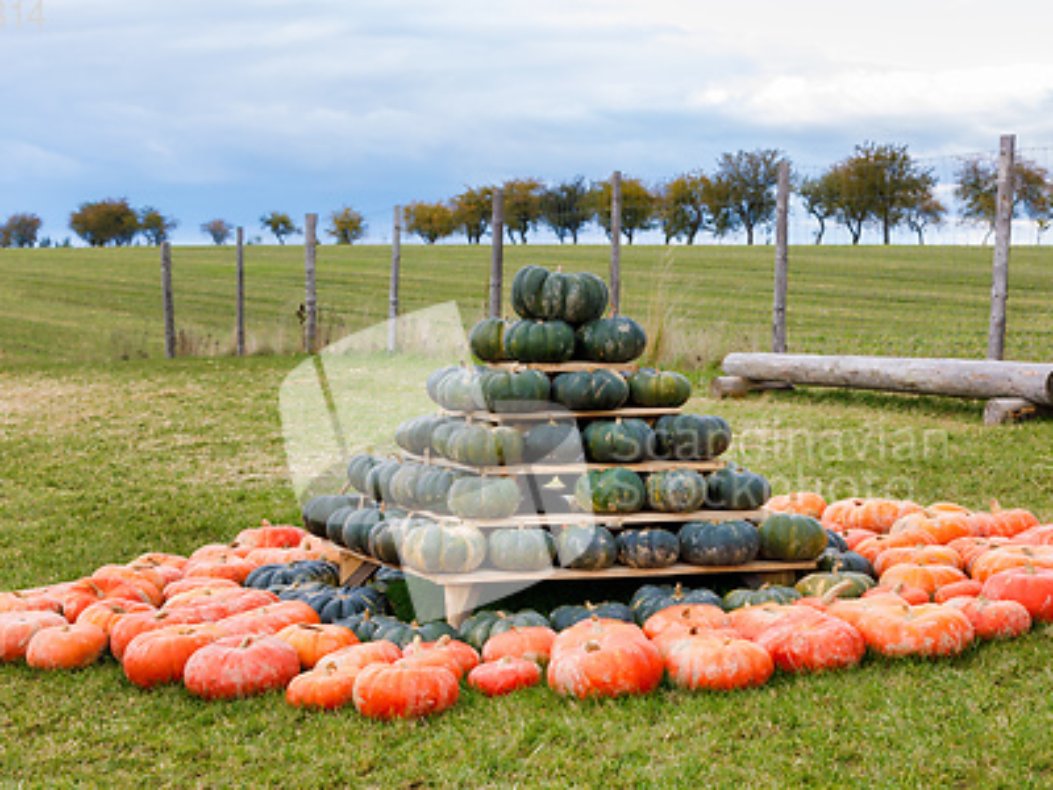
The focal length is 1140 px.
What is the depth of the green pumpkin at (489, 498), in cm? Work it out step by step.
Edge pixels: (447, 497), (523, 497)
Physical size ≈ 34.8 cm
Apparent size = 523 − 447 = 76 px
Depth = focal length × physical size / apparent size = 1140 × 34.8 / 76 = 522.0 cm
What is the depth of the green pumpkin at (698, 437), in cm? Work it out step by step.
Edge pixels: (654, 437), (732, 437)
Physical size ≈ 38.2 cm
Apparent size = 732 − 654 = 78 px
Depth = focal length × physical size / apparent size = 1140 × 38.2 / 78 = 558.3 cm
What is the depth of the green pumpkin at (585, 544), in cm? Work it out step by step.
Edge pixels: (554, 546), (617, 546)
Physical size ≈ 28.8 cm
Apparent size = 617 − 554 = 63 px
Depth = focal length × physical size / apparent size = 1140 × 28.8 / 63 = 521.1 cm
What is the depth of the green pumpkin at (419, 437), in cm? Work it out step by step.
Edge pixels: (440, 414), (411, 454)
Physical size ≈ 24.9 cm
Apparent size = √((440 − 411)² + (454 − 414)²) = 49 px
Depth = focal length × physical size / apparent size = 1140 × 24.9 / 49 = 579.3 cm
